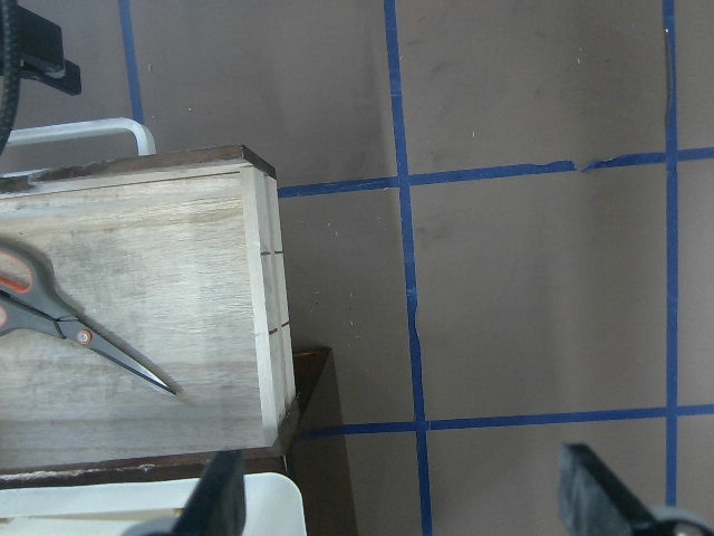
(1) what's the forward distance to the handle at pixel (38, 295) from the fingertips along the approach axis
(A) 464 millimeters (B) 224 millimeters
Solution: B
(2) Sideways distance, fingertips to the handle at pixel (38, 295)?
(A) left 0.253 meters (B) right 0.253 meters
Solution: A
